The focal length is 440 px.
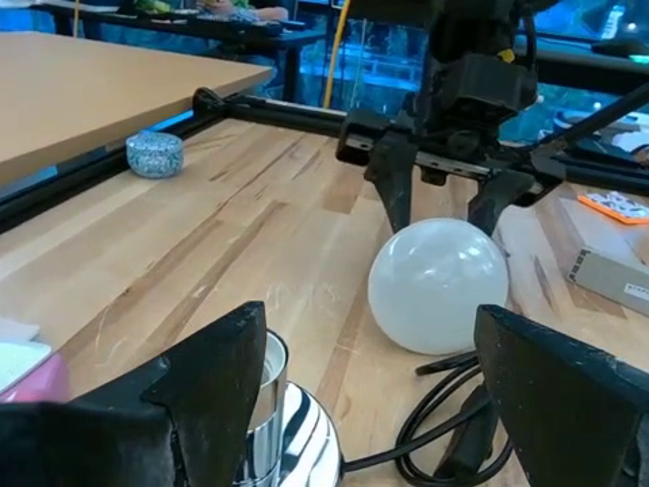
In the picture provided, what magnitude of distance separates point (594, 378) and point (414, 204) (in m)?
0.481

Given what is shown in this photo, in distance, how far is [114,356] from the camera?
277mm

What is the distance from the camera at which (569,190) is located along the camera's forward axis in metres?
0.651

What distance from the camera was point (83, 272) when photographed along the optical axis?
1.145 feet

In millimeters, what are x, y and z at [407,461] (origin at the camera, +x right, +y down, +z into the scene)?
(44, 117, 231)

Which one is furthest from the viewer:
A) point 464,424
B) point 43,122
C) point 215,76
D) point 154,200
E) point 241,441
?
point 215,76

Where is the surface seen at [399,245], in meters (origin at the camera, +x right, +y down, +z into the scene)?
(0.049, 0.001, 0.288)

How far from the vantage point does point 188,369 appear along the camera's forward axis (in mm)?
70

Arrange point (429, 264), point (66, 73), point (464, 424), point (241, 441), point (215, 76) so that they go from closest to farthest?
point (241, 441)
point (464, 424)
point (429, 264)
point (66, 73)
point (215, 76)

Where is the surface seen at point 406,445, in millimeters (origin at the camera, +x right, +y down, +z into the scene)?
(43, 107, 230)

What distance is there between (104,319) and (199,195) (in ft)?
0.716

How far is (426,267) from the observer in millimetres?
279

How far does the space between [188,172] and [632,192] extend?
2.130 ft

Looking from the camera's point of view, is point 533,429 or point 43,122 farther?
point 43,122

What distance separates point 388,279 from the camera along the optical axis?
288mm

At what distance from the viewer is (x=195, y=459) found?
0.215 ft

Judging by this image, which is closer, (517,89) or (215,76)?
(517,89)

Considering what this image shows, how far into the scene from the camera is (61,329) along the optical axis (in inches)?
11.48

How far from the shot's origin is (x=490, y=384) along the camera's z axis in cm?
10.1

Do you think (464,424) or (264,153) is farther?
(264,153)

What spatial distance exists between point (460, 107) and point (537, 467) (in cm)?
29.2

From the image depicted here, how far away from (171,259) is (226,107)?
47.6cm

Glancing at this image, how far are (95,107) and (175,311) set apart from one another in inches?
20.93
